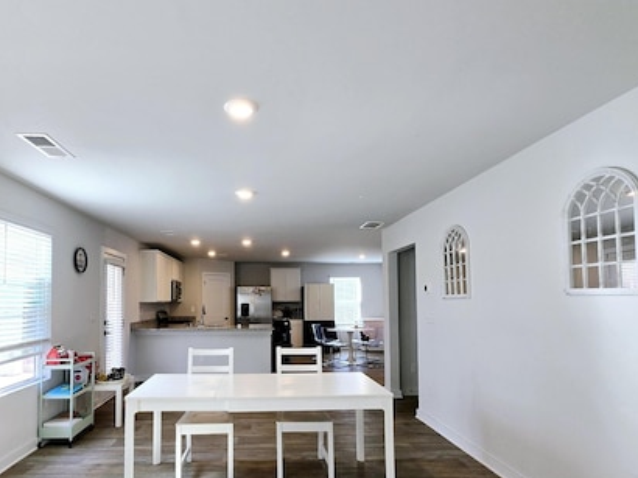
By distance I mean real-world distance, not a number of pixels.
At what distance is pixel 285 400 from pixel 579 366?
1.73 meters

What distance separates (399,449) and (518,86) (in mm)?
2995

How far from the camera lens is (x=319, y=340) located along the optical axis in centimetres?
916

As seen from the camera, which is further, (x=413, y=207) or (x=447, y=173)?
(x=413, y=207)

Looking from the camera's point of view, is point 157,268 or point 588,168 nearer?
point 588,168

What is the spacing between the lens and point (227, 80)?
1.92 metres

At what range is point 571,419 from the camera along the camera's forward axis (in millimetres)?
2453

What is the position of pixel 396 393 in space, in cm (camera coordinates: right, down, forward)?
(102, 214, 548)

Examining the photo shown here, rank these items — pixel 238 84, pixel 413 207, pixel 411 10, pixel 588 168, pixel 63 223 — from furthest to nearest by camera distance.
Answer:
pixel 413 207
pixel 63 223
pixel 588 168
pixel 238 84
pixel 411 10

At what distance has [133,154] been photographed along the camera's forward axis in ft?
9.03

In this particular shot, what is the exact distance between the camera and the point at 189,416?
289 cm

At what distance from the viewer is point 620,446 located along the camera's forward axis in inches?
85.0

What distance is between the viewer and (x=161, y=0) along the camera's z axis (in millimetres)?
1422

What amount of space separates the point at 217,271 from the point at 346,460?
6546 mm

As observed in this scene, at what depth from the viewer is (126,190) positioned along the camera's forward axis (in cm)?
357

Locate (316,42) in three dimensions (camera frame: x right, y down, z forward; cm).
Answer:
(-3, -76, 171)

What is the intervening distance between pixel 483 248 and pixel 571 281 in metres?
0.96

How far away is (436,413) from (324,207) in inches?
97.9

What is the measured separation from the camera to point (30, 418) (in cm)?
319

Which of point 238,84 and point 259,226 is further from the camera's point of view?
point 259,226

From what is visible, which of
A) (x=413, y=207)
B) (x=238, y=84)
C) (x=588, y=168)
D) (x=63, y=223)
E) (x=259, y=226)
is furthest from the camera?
(x=259, y=226)

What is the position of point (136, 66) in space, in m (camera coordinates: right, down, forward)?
(-0.80, -0.74, 1.77)

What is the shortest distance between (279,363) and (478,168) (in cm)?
231
